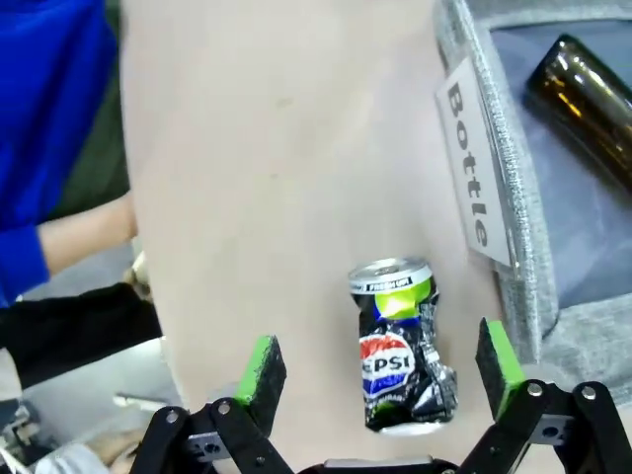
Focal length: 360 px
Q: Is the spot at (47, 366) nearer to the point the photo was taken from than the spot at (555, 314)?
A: no
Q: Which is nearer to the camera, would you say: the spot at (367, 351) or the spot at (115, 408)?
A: spot at (367, 351)
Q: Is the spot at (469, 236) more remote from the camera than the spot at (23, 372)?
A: no
